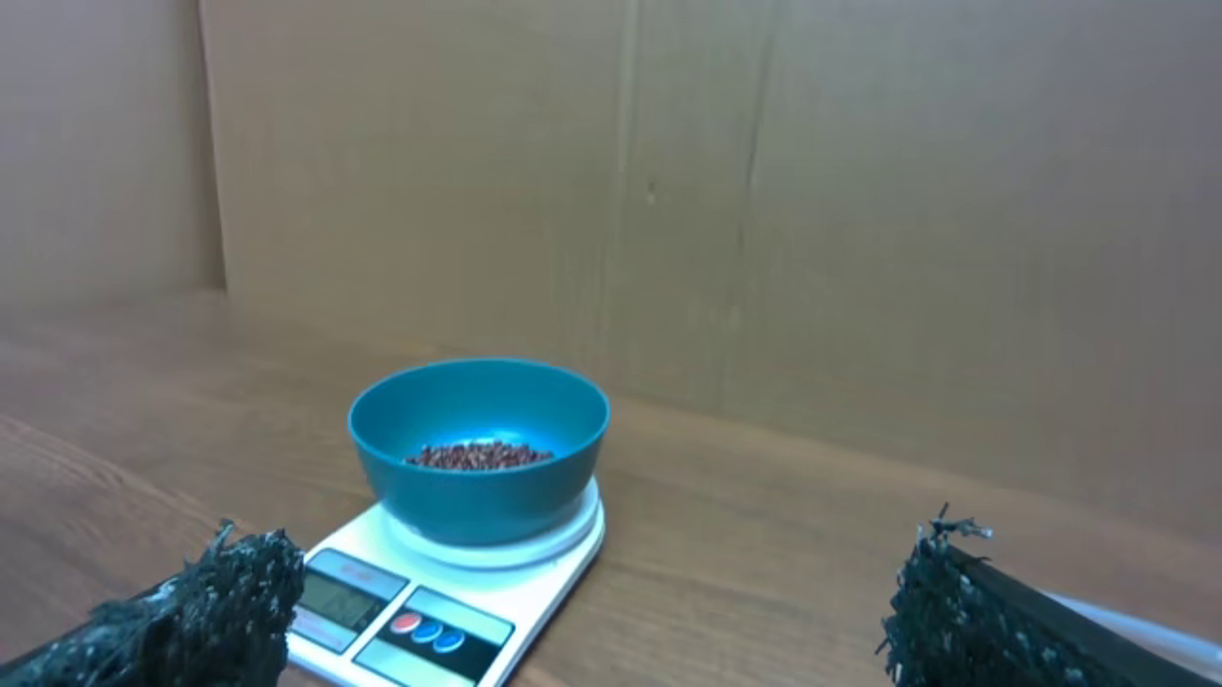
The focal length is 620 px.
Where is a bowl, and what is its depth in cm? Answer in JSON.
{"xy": [472, 399], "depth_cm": 48.0}
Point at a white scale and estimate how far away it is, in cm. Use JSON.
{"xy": [426, 611], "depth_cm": 34.4}
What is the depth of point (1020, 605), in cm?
7.1
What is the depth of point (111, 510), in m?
0.44
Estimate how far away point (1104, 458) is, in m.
0.51
